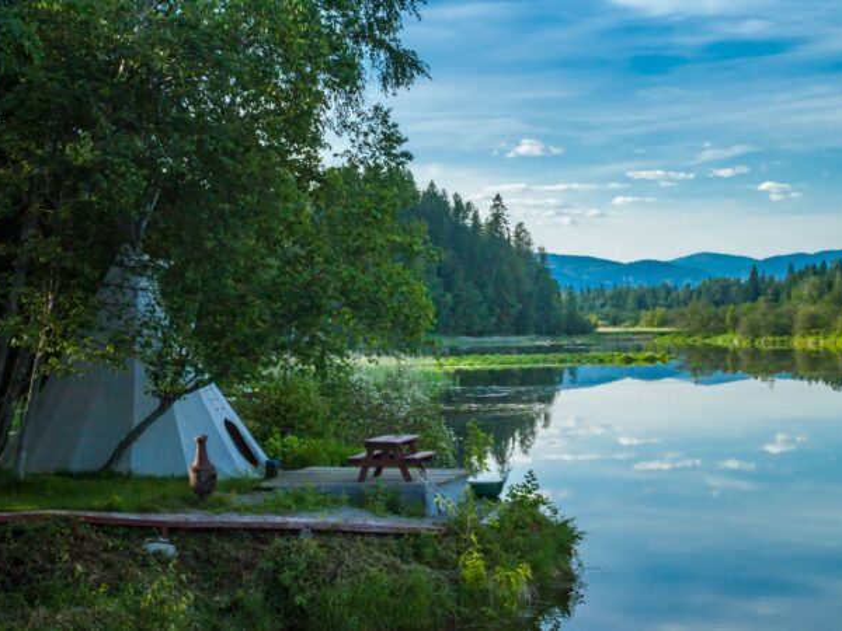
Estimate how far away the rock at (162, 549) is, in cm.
1107.8
